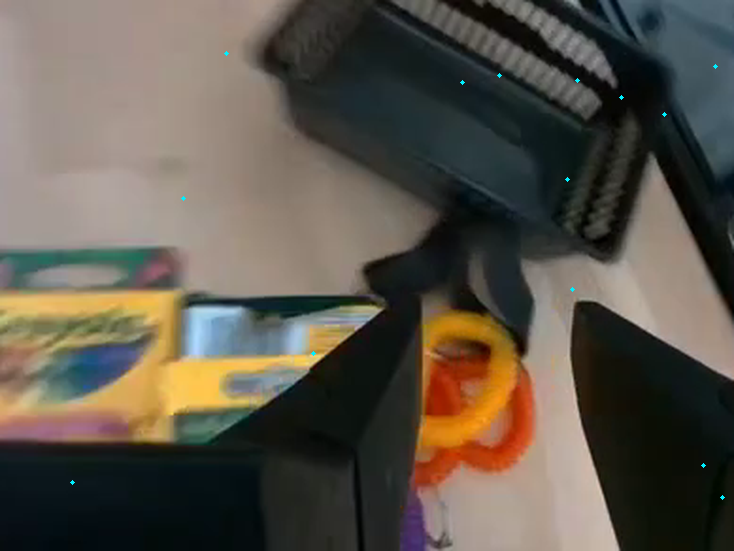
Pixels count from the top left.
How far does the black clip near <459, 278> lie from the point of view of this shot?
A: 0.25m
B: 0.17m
A
